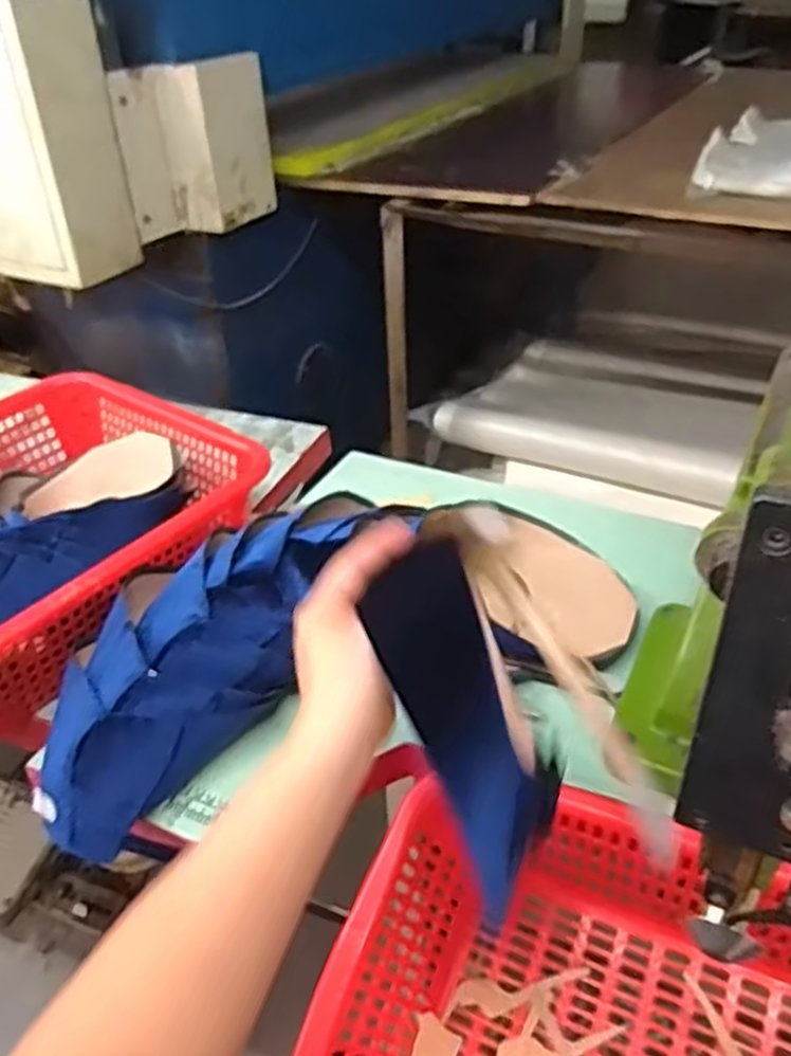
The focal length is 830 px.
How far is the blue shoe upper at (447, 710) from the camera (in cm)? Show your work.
Endpoints: (373, 577), (508, 906)
Actual size ~ 18.5 cm
Size in the image = sqrt((508 - 373)**2 + (906 - 577)**2) = 356 px
Depth = focal length * actual size / size in the image = 830 * 18.5 / 356 = 43.1 cm
